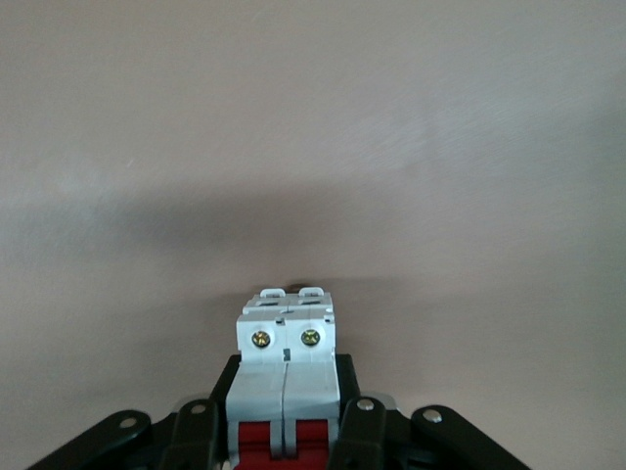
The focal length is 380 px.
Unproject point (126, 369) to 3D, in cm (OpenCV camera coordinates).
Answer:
(-9.6, 6.8, 19.1)

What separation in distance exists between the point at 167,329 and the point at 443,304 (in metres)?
0.136

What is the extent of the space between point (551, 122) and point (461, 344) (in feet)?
0.366

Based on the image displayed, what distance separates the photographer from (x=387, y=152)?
0.174 metres

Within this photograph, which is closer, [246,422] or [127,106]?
[246,422]

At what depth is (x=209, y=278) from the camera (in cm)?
18.4

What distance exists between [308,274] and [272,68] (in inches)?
3.79

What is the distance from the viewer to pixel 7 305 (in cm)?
18.8

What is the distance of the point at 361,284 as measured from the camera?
18.3cm

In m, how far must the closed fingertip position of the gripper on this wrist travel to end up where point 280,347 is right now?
0.034

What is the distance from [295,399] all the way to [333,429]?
0.014 meters

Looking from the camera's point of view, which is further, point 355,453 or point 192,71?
point 192,71

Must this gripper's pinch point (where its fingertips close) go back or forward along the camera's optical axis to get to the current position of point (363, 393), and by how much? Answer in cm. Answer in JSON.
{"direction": "forward", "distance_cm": 2.6}

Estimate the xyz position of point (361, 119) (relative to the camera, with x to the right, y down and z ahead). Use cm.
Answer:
(2.1, -5.3, 17.2)

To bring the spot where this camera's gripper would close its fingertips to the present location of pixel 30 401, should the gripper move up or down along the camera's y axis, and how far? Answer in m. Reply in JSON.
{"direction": "down", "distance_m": 0.026}

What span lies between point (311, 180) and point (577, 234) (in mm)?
128

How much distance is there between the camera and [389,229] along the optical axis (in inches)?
7.04

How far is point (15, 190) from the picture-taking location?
179 millimetres

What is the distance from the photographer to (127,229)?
0.181m

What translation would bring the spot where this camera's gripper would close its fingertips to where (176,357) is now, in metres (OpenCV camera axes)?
(-0.059, 0.001, 0.026)

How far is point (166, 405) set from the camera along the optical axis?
7.62 inches

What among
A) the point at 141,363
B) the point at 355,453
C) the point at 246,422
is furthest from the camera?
the point at 141,363

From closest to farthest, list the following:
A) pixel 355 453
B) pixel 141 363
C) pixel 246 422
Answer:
1. pixel 355 453
2. pixel 246 422
3. pixel 141 363

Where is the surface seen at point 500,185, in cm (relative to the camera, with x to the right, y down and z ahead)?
(8.6, -2.4, 17.5)

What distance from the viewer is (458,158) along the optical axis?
17.3cm

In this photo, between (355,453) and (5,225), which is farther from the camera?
(5,225)

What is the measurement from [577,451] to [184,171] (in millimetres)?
242
